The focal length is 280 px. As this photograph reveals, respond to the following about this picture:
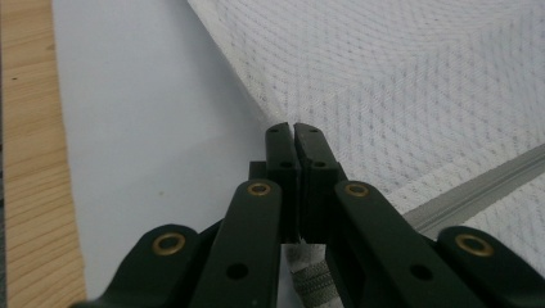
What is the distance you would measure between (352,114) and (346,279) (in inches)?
3.34

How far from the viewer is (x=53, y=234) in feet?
0.41

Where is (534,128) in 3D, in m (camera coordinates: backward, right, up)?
(-0.132, 0.125, 0.012)

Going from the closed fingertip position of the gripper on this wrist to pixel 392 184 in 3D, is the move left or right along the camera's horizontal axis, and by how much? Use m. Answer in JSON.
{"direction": "right", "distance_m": 0.042}

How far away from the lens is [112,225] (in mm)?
127

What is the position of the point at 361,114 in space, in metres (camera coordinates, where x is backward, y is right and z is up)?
(-0.136, 0.044, 0.019)

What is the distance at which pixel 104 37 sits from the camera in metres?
0.17

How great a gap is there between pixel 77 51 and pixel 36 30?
0.04 meters

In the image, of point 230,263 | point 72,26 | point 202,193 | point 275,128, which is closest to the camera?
point 230,263

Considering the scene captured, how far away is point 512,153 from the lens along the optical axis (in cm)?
12.3

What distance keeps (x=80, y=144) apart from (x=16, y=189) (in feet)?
0.11

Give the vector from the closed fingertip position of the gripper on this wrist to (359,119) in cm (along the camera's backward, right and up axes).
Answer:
(-2.3, 3.2, 1.9)

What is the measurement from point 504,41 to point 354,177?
0.13 meters

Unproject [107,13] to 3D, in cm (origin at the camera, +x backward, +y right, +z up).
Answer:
(-17.6, -10.5, 9.0)

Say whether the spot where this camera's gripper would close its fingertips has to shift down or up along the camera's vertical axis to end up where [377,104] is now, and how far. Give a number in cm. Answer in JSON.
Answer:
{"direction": "up", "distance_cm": 2.7}

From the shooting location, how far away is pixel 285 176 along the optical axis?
8.2 centimetres

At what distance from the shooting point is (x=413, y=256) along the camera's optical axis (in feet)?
0.18

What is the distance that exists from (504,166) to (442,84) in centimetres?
5.3

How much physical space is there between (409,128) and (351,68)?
0.154 ft

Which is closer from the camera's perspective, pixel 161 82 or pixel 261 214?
pixel 261 214

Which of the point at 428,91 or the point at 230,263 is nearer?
the point at 230,263

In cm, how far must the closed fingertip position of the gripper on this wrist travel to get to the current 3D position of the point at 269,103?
3.8

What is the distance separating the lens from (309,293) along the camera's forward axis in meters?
0.09

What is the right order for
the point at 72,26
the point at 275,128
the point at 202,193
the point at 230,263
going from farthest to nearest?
the point at 72,26
the point at 202,193
the point at 275,128
the point at 230,263

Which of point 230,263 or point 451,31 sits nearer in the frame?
point 230,263

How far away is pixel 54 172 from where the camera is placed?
137 mm

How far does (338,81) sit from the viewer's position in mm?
149
